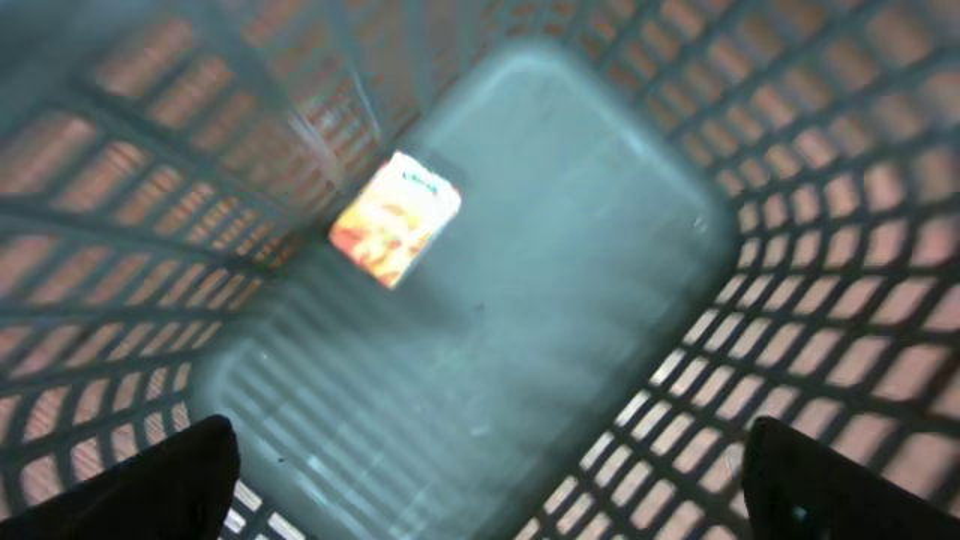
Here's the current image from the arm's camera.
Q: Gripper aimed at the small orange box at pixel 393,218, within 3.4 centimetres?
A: Nope.
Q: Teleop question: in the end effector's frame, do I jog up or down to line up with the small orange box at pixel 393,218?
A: Down.
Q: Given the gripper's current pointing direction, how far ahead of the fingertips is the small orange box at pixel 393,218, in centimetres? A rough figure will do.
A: Around 22 centimetres.
